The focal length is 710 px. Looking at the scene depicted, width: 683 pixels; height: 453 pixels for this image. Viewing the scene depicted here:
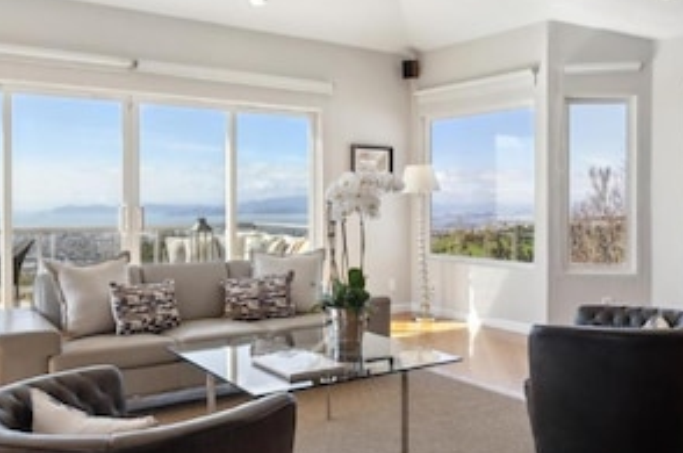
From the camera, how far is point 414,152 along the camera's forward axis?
24.0 feet

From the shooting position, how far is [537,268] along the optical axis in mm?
6072

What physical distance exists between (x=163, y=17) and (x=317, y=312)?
279cm

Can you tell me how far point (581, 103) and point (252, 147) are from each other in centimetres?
291

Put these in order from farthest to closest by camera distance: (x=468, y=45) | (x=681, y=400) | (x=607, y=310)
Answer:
1. (x=468, y=45)
2. (x=607, y=310)
3. (x=681, y=400)

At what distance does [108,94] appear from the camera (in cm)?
560

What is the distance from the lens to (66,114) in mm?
5467

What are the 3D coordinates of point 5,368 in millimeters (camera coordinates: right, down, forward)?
(-1694, 711, 3669)

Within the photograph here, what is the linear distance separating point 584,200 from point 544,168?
0.45 m

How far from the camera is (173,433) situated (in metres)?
1.59

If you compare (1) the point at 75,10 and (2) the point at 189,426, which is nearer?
(2) the point at 189,426

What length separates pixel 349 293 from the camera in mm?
3472

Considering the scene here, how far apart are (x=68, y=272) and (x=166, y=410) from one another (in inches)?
39.5

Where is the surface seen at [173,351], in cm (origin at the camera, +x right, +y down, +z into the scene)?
(-93, 69, 398)

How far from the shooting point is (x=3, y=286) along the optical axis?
207 inches

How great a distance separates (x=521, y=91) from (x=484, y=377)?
2724mm

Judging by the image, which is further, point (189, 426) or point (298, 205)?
point (298, 205)

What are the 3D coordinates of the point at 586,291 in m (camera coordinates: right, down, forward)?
(2.07, 0.54, 5.96)

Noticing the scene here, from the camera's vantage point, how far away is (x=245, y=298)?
4653 millimetres

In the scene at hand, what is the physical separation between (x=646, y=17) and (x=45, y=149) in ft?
15.3

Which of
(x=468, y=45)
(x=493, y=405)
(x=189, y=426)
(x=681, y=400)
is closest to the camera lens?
(x=189, y=426)

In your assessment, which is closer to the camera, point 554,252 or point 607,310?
point 607,310

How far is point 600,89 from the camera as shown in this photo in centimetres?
584
